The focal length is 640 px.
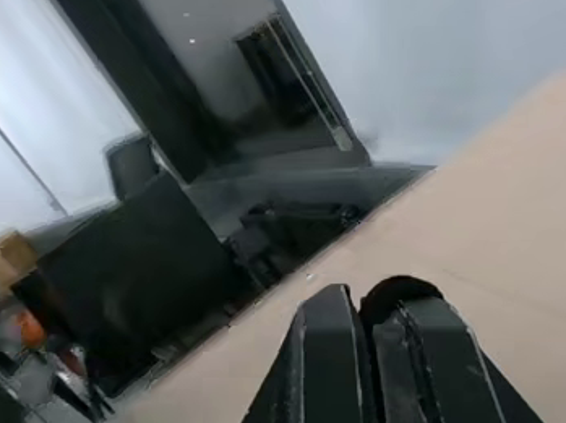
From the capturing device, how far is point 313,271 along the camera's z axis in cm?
78.7

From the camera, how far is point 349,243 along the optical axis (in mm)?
792

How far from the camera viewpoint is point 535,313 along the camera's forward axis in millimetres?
473

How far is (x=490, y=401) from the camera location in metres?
0.066

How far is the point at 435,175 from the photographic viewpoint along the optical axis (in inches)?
31.97

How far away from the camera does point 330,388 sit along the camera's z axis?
67 mm

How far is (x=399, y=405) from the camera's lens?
2.68 inches

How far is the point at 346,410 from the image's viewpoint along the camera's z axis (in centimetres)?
6.4

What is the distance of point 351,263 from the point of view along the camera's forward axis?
748 millimetres
